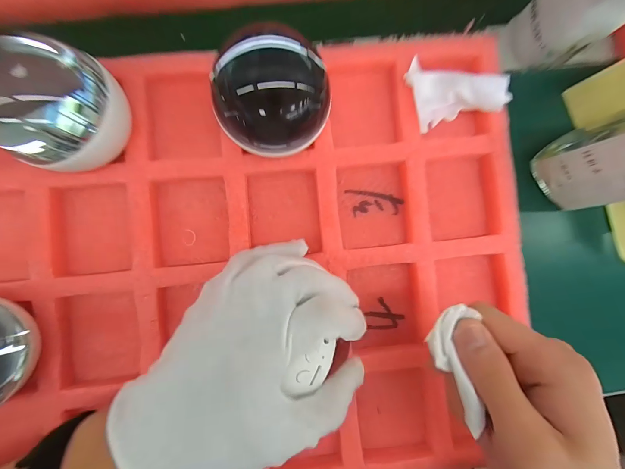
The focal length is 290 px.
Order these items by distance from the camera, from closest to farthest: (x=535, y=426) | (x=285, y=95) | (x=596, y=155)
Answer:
(x=535, y=426) < (x=285, y=95) < (x=596, y=155)

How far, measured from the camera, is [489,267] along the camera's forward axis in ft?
0.779

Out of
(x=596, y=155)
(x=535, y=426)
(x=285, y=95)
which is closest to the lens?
(x=535, y=426)

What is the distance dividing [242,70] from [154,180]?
0.106 metres

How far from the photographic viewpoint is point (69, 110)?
0.148m

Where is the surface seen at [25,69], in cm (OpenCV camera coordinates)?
(-20.7, -11.9, 21.0)

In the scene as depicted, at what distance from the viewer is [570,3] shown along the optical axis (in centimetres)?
20.8

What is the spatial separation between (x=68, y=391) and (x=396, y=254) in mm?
264

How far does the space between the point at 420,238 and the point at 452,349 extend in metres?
0.089

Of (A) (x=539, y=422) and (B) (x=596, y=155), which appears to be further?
(B) (x=596, y=155)

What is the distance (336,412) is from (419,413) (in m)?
0.109

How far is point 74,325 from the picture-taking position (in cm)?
22.0

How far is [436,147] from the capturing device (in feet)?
0.741

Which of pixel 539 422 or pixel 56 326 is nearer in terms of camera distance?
pixel 539 422

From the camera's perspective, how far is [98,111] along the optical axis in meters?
0.169

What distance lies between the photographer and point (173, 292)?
0.230 meters

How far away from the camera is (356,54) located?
0.242 m

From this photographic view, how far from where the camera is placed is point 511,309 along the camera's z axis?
0.741ft

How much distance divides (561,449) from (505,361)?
39 mm

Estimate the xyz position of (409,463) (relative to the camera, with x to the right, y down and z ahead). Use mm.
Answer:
(73, 173, 220)

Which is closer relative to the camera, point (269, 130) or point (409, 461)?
point (269, 130)

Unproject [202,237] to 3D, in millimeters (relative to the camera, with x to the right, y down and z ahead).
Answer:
(-90, 3, 238)

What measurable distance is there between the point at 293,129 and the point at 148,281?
0.489 ft
